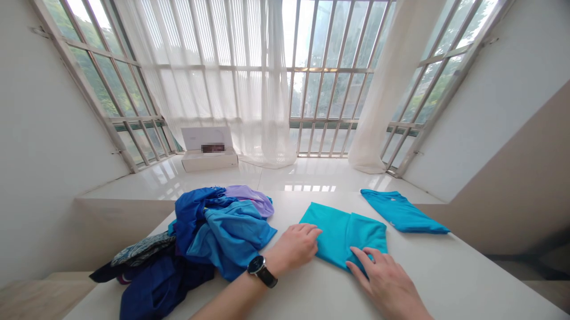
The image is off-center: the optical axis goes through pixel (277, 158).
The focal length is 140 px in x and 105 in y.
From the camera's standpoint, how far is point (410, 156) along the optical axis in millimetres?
836

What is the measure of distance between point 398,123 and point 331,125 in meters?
0.424

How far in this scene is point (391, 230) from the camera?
0.428 meters

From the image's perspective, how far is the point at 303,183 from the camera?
1.460m

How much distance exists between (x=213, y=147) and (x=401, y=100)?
1.346 m

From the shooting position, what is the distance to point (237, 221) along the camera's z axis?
0.334 metres

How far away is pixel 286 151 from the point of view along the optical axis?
1114 mm

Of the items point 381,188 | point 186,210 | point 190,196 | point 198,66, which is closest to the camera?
point 186,210

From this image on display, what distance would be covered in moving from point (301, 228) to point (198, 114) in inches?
47.19

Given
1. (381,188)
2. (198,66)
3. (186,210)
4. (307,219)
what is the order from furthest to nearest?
(381,188) > (198,66) > (307,219) > (186,210)

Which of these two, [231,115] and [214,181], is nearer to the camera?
[231,115]

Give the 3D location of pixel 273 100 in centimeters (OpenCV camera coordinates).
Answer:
(-2.8, -53.9, 96.2)

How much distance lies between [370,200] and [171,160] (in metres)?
1.583

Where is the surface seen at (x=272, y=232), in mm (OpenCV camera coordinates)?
(-14, 288, 408)

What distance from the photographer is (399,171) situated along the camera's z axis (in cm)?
90.3

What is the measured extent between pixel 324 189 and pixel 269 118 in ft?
3.660

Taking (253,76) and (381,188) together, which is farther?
(381,188)

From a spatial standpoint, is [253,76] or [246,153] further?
[246,153]

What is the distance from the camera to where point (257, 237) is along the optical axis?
1.172ft

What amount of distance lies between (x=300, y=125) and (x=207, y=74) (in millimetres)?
775

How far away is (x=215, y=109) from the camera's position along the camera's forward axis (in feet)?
3.400

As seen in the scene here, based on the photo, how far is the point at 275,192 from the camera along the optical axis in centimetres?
151.5

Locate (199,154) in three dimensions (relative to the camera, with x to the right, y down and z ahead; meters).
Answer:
(-0.605, -0.046, 1.070)
